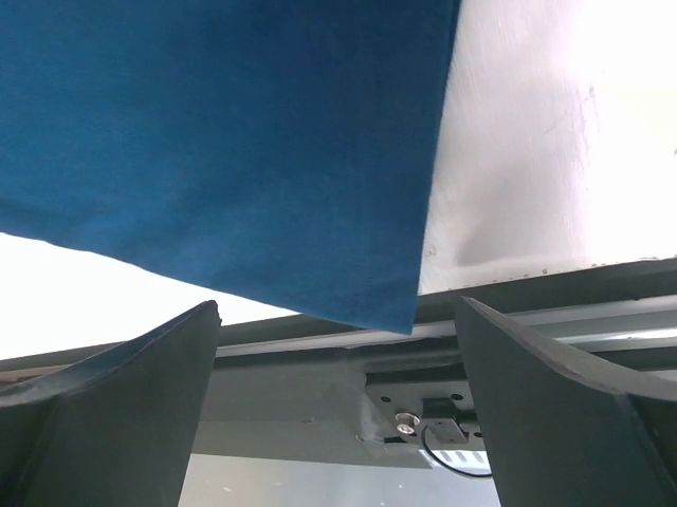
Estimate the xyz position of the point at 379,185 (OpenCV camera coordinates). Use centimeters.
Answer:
(1.4, -2.6, 15.1)

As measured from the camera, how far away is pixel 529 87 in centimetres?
11.5

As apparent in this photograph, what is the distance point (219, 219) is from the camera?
0.182 metres

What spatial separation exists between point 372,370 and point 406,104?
0.487ft

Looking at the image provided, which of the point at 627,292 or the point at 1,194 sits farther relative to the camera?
the point at 1,194

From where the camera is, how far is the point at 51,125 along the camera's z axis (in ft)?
0.560

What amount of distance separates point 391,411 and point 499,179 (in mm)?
164

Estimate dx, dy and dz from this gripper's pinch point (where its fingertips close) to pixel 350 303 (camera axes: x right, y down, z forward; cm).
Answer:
(0.6, 0.4, 3.9)

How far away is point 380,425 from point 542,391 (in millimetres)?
195

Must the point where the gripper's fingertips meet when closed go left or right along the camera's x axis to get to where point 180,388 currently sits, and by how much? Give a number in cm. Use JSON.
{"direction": "left", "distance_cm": 4.3}

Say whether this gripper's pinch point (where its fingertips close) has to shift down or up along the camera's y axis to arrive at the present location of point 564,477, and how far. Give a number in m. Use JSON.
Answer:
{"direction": "down", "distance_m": 0.026}

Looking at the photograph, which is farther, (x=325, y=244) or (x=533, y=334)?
(x=325, y=244)

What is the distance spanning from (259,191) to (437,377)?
0.130 meters

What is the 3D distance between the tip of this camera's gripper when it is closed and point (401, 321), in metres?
0.048

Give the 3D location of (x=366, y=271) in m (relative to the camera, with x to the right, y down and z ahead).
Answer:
(0.011, 0.007, 0.177)

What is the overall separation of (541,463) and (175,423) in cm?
9.0

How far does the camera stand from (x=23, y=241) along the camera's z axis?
246 millimetres

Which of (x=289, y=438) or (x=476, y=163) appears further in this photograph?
(x=289, y=438)

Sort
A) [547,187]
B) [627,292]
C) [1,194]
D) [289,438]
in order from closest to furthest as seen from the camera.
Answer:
[547,187]
[627,292]
[1,194]
[289,438]

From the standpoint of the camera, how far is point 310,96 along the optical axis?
0.135 meters

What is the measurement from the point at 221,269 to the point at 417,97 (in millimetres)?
122

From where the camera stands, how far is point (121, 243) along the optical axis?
0.674 ft

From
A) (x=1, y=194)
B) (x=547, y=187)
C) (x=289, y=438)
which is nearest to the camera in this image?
(x=547, y=187)

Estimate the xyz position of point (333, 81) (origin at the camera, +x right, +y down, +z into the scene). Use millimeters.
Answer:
(-2, -55, 129)

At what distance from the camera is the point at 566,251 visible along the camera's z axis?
0.484 feet

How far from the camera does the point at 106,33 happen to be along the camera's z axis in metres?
0.135

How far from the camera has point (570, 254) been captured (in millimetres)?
148
